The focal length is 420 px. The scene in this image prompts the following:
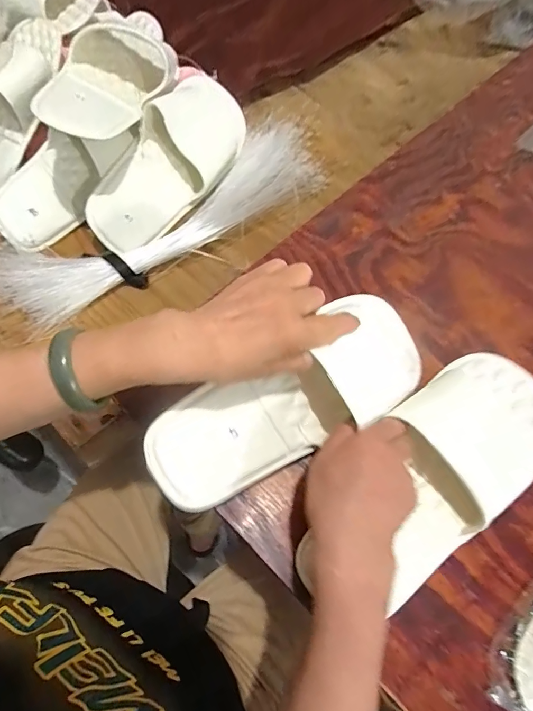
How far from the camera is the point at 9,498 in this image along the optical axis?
36.09 inches

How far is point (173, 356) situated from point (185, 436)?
7.8cm

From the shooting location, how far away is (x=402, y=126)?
70.1 cm

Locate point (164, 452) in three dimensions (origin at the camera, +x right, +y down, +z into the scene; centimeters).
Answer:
(-8.6, 8.2, 32.5)

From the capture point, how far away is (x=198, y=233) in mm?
528

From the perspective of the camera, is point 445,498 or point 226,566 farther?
point 226,566

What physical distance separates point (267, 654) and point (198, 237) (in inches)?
19.03

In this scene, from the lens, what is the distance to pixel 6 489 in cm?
92.9

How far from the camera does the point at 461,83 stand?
757 mm

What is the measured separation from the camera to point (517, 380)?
416 mm

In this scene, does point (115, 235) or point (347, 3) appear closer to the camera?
point (115, 235)

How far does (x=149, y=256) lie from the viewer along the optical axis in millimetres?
513

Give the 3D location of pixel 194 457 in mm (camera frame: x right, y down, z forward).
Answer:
(-62, 88, 333)

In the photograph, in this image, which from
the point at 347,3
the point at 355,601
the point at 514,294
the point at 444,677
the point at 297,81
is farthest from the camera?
the point at 347,3

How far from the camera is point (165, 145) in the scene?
1.827ft

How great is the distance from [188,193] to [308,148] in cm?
17.4

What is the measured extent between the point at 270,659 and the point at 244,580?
9.2 centimetres

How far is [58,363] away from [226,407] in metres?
0.135

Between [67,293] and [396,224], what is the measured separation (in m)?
0.378

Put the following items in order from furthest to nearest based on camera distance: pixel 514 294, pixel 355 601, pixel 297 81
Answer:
1. pixel 297 81
2. pixel 514 294
3. pixel 355 601

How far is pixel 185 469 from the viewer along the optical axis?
1.078 ft

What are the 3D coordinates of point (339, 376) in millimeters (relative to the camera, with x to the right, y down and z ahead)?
(53, 22, 339)

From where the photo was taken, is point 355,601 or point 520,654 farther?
point 520,654
